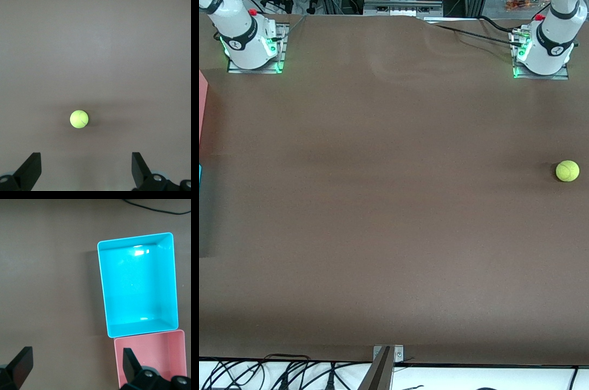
Input: Quick check: how far is the spot at pixel x=0, y=243 from the empty pink bin at x=152, y=352? Give it in millimeters. Roughly is fine.
Output: Around 731mm
Input: Which has the larger distance to the camera, the spot at pixel x=159, y=286 or the spot at pixel x=131, y=365?
Output: The spot at pixel x=159, y=286
Input: Depth estimate for the empty pink bin at x=152, y=352, please. Give it in millimeters. Roughly is fine.
Output: Around 628mm
Input: Estimate how far from the lens the spot at pixel x=31, y=211 is. Give it in millimeters. Roughly is fine.
Output: Around 551mm
Input: please estimate depth for the spot at pixel x=87, y=224
Give it in millimeters. Roughly is fine.
Output: Around 564mm
Input: Find the distance between the spot at pixel x=6, y=360 and the camera. Give it in millimeters. Roughly is fine.
Output: Around 617mm
Input: Camera distance of the spot at pixel x=30, y=244? Give it in millimeters. Roughly is fine.
Output: Around 565mm
Input: How far from the camera would you say the spot at pixel x=0, y=243 is? Give it in millimeters. Roughly is fine.
Output: Around 561mm
